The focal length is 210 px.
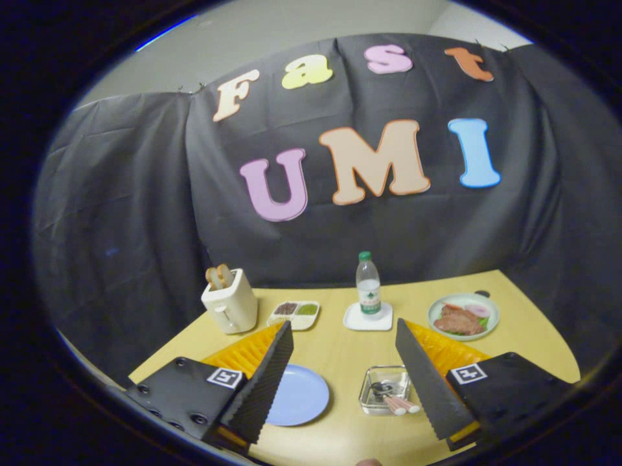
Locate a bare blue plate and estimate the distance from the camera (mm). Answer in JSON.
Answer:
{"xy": [300, 395], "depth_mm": 314}

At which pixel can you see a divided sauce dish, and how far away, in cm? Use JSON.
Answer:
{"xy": [295, 313], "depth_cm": 63.7}

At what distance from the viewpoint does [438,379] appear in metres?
0.056

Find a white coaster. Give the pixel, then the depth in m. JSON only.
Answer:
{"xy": [368, 320], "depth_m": 0.533}

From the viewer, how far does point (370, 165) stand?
676 millimetres

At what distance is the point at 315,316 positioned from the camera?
1.961 ft

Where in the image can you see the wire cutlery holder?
[385,389]

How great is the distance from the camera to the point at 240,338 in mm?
565

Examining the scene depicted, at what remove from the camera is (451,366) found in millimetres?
65

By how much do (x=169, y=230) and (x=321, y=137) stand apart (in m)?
0.878

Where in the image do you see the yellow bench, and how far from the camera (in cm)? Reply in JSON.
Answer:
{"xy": [342, 349], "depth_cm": 44.8}

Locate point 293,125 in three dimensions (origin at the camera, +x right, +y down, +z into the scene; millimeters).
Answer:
(-85, -483, 735)

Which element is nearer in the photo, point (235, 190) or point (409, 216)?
point (409, 216)

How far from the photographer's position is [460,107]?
1.600 ft

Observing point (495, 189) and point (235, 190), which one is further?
point (235, 190)

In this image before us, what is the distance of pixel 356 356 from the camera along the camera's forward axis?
414 mm

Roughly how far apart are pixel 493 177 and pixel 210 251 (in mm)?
1321

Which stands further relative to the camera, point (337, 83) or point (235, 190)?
point (235, 190)

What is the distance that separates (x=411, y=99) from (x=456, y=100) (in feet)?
0.583

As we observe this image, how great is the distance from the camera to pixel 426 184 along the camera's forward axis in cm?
62.2

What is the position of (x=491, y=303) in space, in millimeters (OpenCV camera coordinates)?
(473, 217, 384)

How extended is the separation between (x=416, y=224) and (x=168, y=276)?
46.42 inches

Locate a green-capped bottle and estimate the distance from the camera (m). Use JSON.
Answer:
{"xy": [368, 284], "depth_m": 0.508}
